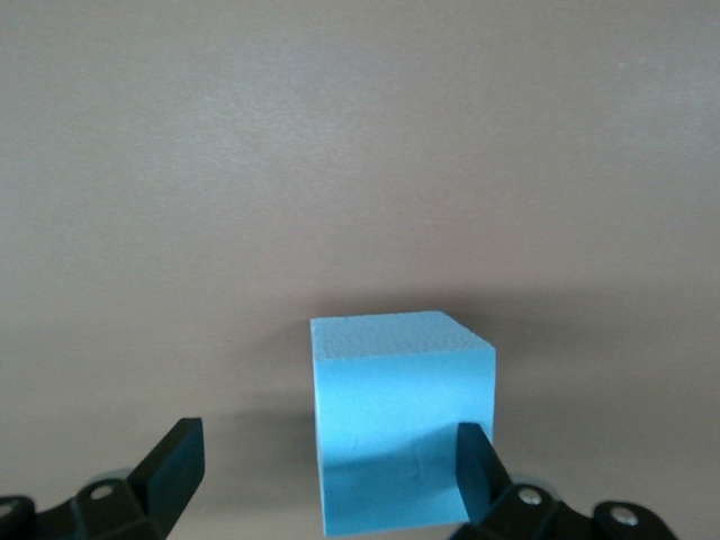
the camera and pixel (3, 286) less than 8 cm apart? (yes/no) No.
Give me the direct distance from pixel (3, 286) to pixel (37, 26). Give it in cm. 11.4 cm.
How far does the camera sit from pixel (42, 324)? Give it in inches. 7.8 in.
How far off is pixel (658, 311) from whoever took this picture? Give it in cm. 19.5 cm.
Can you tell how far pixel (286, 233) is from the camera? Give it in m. 0.193 m.
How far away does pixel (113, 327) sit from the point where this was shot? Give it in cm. 19.8 cm.
